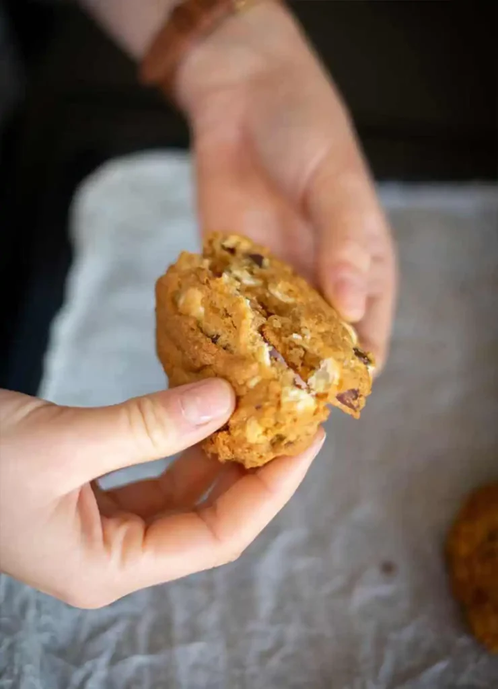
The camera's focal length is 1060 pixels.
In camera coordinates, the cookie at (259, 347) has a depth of 314mm.
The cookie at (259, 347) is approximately 66mm in width.
